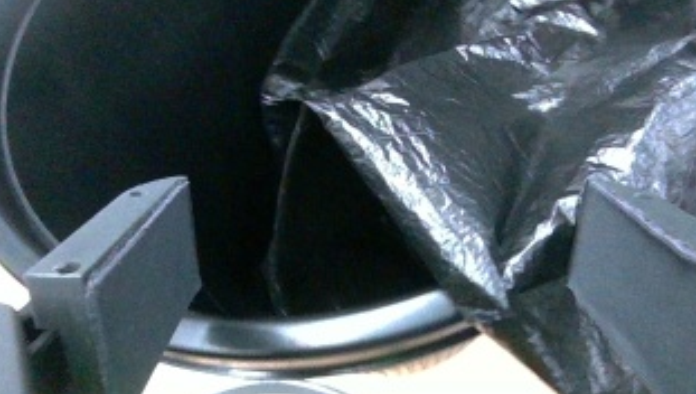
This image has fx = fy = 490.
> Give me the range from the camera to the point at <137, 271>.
3.2 inches.
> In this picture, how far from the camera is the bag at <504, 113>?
6.0 inches.
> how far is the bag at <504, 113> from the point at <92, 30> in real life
7.1 inches.
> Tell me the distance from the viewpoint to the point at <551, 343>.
4.1 inches.
